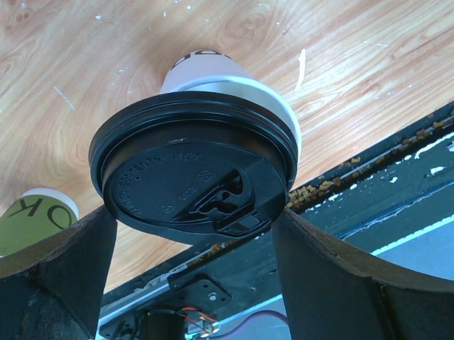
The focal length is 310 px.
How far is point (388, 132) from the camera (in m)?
0.290
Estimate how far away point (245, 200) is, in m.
0.130
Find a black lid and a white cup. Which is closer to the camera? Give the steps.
Black lid: at (193, 151), depth ~ 10.5 cm
White cup: at (206, 71), depth ~ 16.3 cm
Depths: 10.5 < 16.3
Closer: black lid
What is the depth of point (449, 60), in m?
0.252
